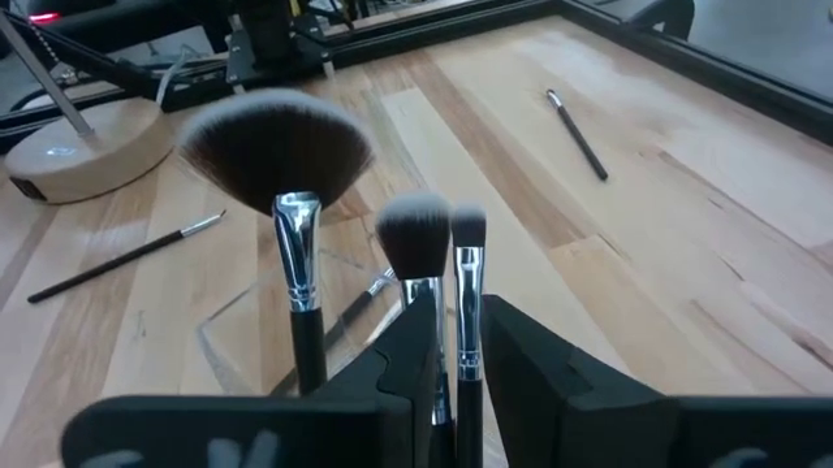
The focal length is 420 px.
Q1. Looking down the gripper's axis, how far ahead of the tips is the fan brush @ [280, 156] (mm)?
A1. 55 mm along the approach axis.

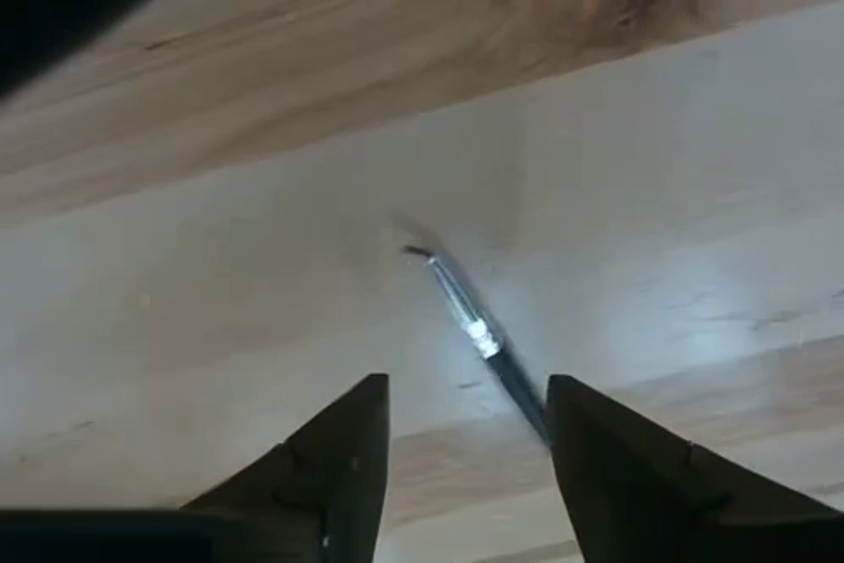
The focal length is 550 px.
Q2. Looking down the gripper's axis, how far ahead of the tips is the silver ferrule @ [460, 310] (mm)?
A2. 19 mm along the approach axis.

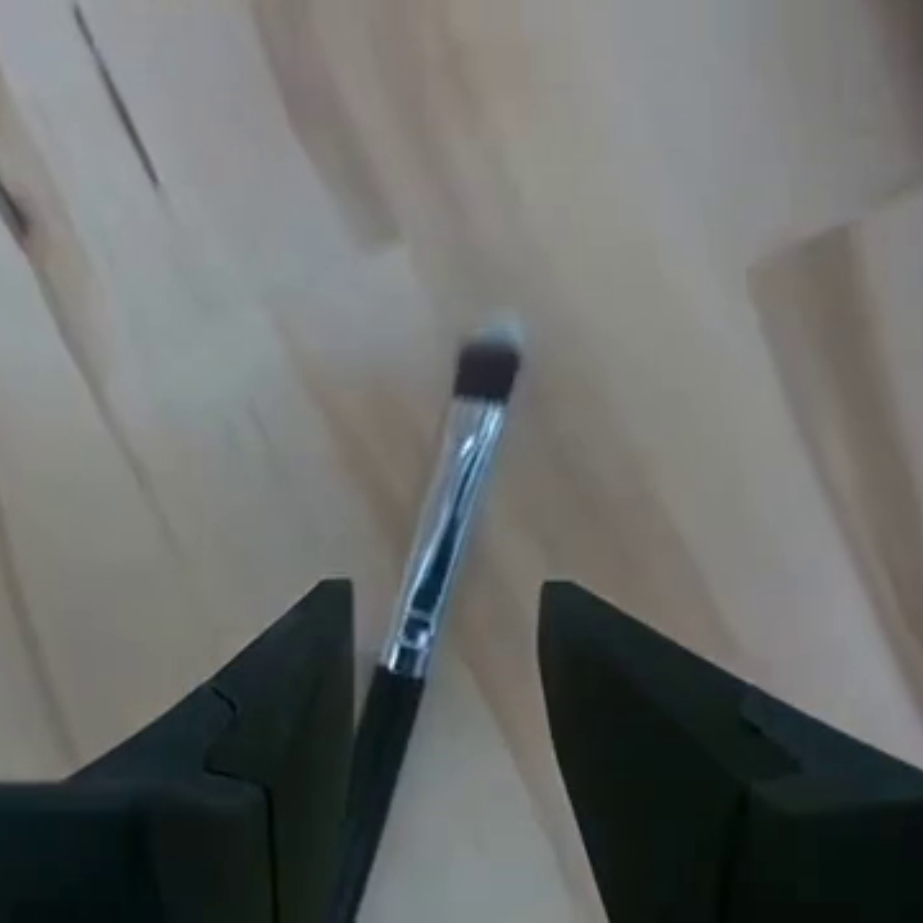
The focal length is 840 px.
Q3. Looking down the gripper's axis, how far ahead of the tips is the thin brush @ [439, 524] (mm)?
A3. 18 mm along the approach axis.

